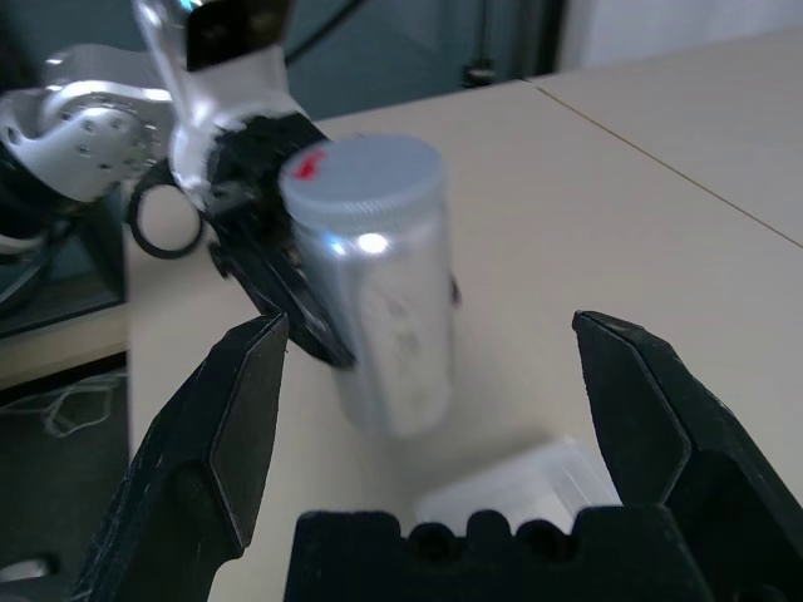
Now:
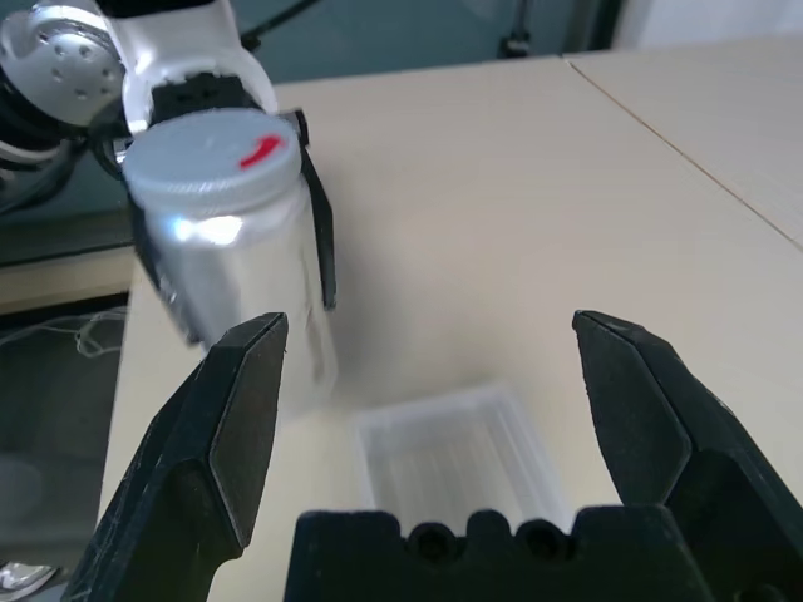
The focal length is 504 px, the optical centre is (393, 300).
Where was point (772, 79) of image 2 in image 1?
[729, 89]
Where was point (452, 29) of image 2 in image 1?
[405, 63]
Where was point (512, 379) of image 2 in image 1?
[564, 428]
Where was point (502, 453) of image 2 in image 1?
[576, 515]
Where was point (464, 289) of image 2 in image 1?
[490, 333]
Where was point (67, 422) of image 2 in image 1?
[42, 513]
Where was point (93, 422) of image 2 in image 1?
[72, 508]
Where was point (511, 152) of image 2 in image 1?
[502, 183]
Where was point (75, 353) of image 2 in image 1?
[45, 433]
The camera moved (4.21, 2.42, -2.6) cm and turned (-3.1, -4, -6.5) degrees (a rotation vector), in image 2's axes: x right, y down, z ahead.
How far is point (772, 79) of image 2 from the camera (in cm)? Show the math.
Same point in image 1: (729, 89)
Lens distortion: small
Corrected for the turn = (729, 89) rotated by (3.1, 4, 6.5) degrees = (817, 89)
Shift in x = 817 - 772 = 45 px
Pixels from centre = 817 - 393 = 424 px
Depth = (focal length · move right - pixels from centre · move ahead) / shift = (504 · 4.21 - 424 · (-2.6)) / 45 = (2121.84 - (-1102.4)) / 45 = 3224.24 / 45 = 71.6 cm
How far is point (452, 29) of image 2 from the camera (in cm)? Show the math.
Same point in image 1: (405, 63)
Lens distortion: small
Corrected for the turn = (405, 63) rotated by (3.1, 4, 6.5) degrees = (470, 32)
Shift in x = 470 - 452 = 18 px
Pixels from centre = 470 - 393 = 77 px
Depth = (focal length · move right - pixels from centre · move ahead) / shift = (504 · 4.21 - 77 · (-2.6)) / 18 = (2121.84 - (-200.2)) / 18 = 2322.04 / 18 = 129.0 cm
